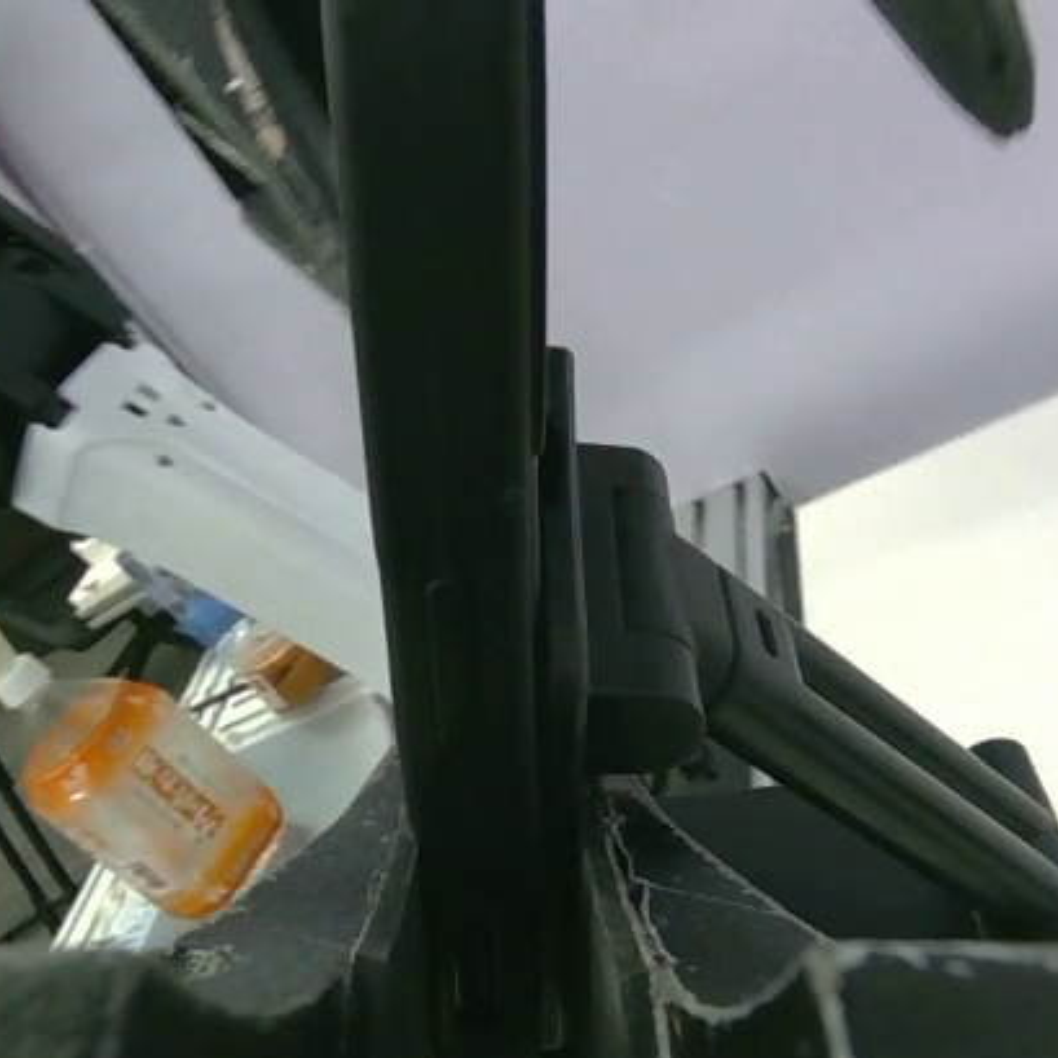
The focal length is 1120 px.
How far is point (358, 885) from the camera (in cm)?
9.0
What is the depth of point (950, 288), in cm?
63.6
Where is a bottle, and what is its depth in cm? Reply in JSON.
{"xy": [133, 782], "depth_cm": 66.5}
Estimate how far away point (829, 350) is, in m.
0.672
